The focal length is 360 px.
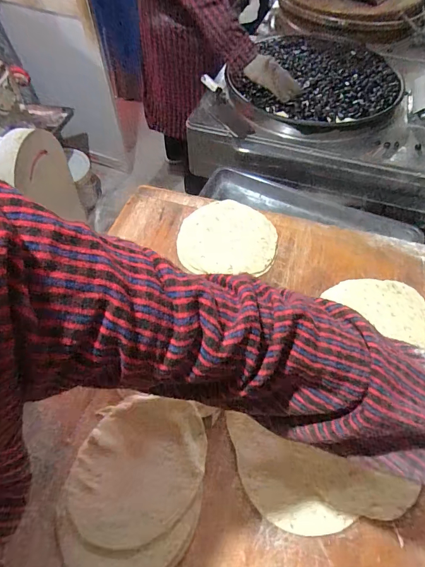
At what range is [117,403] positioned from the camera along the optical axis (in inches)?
19.66

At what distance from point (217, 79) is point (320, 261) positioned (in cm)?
86.5

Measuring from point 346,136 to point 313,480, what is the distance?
2.793 ft

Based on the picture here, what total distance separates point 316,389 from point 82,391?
33.3 cm

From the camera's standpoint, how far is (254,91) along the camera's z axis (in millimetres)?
1044

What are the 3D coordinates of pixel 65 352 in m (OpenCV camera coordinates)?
(-0.073, 0.033, 0.191)

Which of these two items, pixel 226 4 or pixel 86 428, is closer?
pixel 86 428

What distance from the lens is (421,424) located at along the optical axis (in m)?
0.265

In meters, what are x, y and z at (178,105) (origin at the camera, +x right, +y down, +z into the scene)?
(-0.148, -0.787, 1.527)

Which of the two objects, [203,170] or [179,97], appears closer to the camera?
[203,170]

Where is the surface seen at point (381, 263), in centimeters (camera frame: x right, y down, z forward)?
(28.6, -3.6, 60.6)

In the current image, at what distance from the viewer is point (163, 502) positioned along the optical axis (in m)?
0.438

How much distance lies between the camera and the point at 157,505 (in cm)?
43.7

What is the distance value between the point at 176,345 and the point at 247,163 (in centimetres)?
100.6

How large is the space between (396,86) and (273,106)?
394 millimetres

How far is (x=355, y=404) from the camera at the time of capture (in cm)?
28.7

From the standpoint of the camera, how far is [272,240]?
2.031 ft

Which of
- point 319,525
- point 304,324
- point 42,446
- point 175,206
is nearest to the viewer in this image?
point 304,324

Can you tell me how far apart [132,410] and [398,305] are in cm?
40.7

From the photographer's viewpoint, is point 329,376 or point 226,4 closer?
point 329,376

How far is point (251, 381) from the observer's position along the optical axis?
0.261 metres

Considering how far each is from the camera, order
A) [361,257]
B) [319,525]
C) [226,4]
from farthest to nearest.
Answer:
[226,4] > [361,257] > [319,525]

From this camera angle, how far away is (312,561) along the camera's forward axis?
41.4 cm
